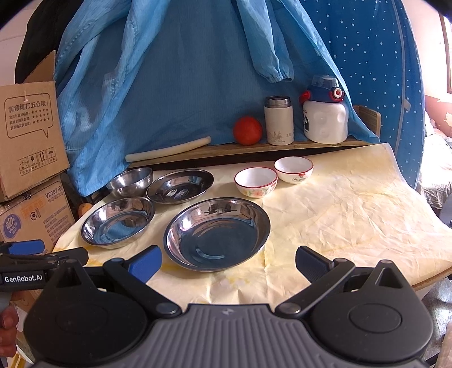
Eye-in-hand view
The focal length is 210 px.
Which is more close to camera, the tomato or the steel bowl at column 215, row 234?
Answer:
steel bowl
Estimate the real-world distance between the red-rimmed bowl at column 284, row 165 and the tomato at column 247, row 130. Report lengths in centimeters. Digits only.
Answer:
11.8
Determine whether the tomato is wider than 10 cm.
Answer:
no
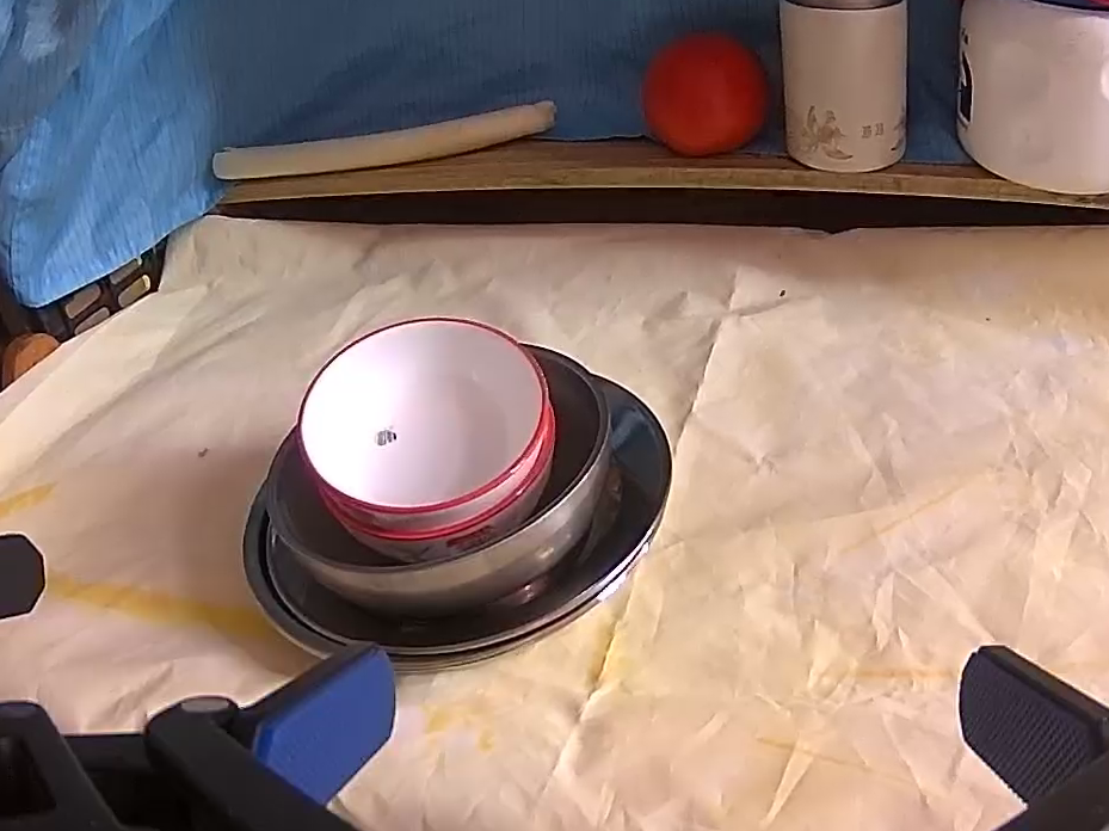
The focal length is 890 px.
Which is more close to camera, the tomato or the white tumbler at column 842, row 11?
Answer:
white tumbler
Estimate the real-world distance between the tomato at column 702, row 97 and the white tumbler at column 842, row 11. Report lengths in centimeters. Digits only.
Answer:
9.3
